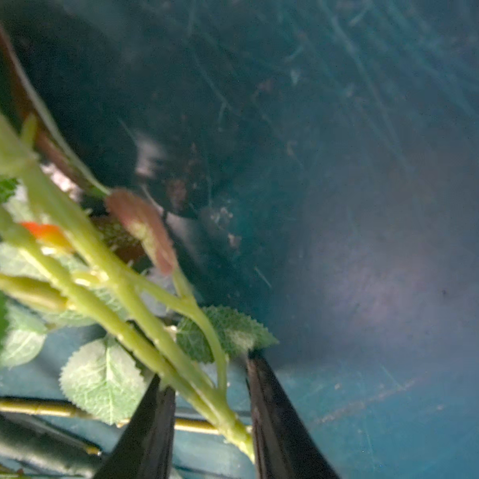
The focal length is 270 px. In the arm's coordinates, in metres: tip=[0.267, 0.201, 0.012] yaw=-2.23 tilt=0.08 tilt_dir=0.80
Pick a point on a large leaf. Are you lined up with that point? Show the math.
Large leaf: at (102, 383)
Going straight down, the gripper lands at: (207, 382)
Error right in the picture ≈ -0.036 m
Error up in the picture ≈ 0.004 m
Picture right, in the arm's axes = (cos(yaw), sin(yaw)) = (cos(-2.23), sin(-2.23)) = (-0.612, -0.790)
Picture up, in the arm's axes = (-sin(yaw), cos(yaw)) = (0.790, -0.612)
Move = error right × picture right + error up × picture up = -0.036 × (-0.612, -0.790) + 0.004 × (0.790, -0.612) = (0.025, 0.026) m
Goal = tip + move = (0.267, 0.201) + (0.025, 0.026) = (0.292, 0.227) m
Distance to move = √(0.025² + 0.026²) = 0.036 m
Lined up (within 0.02 m)? 0.036 ≥ 0.02, so no
